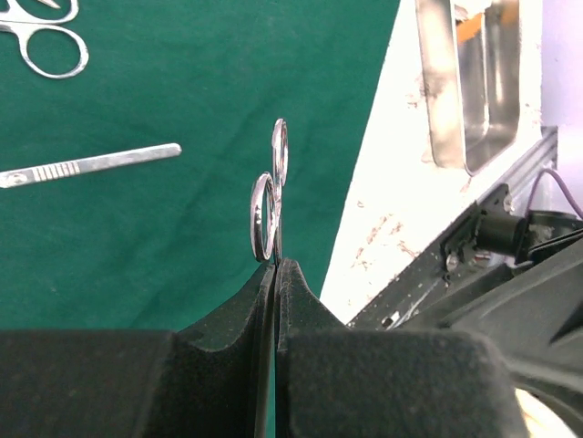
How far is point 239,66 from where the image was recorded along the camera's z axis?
0.883 feet

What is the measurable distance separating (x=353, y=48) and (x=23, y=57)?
26.0 centimetres

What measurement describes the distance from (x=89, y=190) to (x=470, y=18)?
0.455m

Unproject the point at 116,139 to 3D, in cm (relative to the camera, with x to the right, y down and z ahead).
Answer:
(-11.4, -5.4, 22.7)

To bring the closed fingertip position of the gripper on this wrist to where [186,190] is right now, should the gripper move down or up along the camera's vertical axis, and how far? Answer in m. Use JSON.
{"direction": "up", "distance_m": 0.043}

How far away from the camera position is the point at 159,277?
0.855ft

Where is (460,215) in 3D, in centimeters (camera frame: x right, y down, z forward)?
(24.7, -1.2, 53.0)

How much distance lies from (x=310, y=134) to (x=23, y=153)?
212 mm

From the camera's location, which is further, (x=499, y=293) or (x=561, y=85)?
(x=561, y=85)

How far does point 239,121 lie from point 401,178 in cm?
22.6

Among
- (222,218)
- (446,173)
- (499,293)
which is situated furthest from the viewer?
(446,173)

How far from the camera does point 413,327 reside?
6.51 inches

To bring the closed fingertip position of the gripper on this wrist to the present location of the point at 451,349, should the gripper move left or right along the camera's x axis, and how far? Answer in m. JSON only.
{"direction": "right", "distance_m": 0.021}

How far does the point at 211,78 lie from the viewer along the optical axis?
258 millimetres

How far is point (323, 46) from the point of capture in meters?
0.314

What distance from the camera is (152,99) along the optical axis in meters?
0.236

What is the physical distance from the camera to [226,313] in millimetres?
89

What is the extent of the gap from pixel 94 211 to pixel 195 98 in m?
0.103

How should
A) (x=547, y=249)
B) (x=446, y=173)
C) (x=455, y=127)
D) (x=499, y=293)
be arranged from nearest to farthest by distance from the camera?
(x=499, y=293) < (x=547, y=249) < (x=455, y=127) < (x=446, y=173)

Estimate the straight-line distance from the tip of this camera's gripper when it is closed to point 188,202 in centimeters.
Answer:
14.0

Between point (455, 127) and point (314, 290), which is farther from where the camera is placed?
point (455, 127)

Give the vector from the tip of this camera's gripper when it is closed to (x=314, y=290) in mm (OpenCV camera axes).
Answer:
(27, 49, 212)

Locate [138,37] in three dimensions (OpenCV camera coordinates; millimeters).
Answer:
(-99, -118, 224)

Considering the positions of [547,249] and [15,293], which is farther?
[15,293]

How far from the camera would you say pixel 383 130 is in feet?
1.269

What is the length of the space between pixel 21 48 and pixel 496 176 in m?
0.618

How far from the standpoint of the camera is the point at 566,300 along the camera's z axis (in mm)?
126
